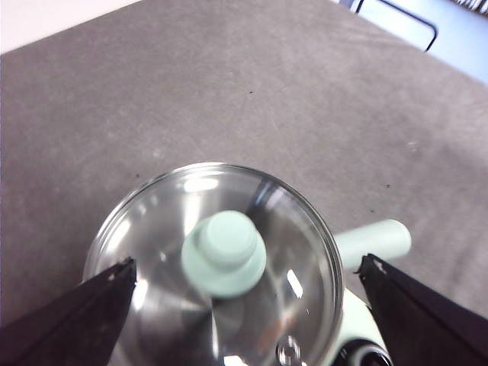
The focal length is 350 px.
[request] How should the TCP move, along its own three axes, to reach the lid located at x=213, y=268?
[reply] Left: 0.8 inches; down: 1.6 inches; forward: 2.3 inches.
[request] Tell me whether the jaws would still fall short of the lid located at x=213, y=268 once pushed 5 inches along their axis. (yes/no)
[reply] No.
